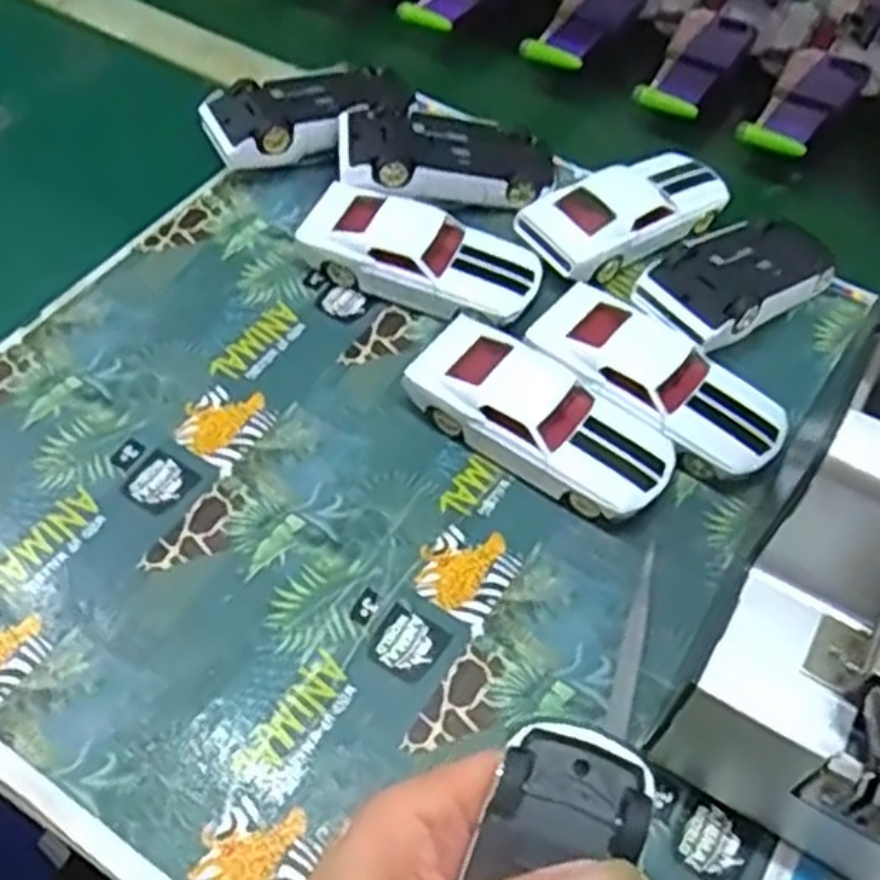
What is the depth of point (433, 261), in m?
0.479
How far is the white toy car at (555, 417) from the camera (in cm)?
43.8
